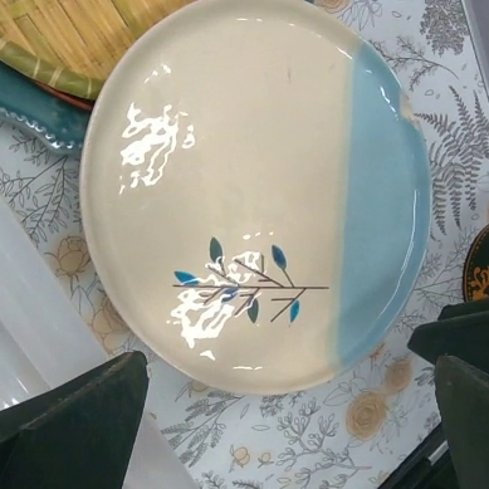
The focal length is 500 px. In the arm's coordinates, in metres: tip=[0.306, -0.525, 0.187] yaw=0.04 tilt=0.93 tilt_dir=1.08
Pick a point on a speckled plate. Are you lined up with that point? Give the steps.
Speckled plate: pixel (6, 94)
Where the gripper would land if lowered vertically: (165, 320)
Error right in the image ≈ -0.062 m
Error up in the image ≈ 0.102 m
Image right, in the arm's axes = (cos(yaw), sin(yaw)) = (cos(0.04), sin(0.04)) = (0.999, 0.040)
Image up, in the arm's axes = (-sin(yaw), cos(yaw)) = (-0.040, 0.999)
Move = error right · image right + error up · image up = -0.062 · (0.999, 0.040) + 0.102 · (-0.040, 0.999) = (-0.066, 0.099) m
New position = tip + move = (0.306, -0.525) + (-0.066, 0.099) = (0.240, -0.426) m
Length of the move = √((-0.066)² + 0.099²) = 0.119 m
Lined up (within 0.02 m)? 0.119 ≥ 0.02, so no
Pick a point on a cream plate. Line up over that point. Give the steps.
Cream plate: pixel (255, 170)
Where the gripper would land if lowered vertically: (165, 320)
Error right in the image ≈ 0.048 m
Error up in the image ≈ 0.075 m
Image right, in the arm's axes = (cos(yaw), sin(yaw)) = (cos(0.04), sin(0.04)) = (0.999, 0.040)
Image up, in the arm's axes = (-sin(yaw), cos(yaw)) = (-0.040, 0.999)
Move = error right · image right + error up · image up = 0.048 · (0.999, 0.040) + 0.075 · (-0.040, 0.999) = (0.045, 0.077) m
New position = tip + move = (0.306, -0.525) + (0.045, 0.077) = (0.351, -0.448) m
Length of the move = √(0.045² + 0.077²) = 0.089 m
Lined up already (within 0.02 m)? 0.089 ≥ 0.02, so no
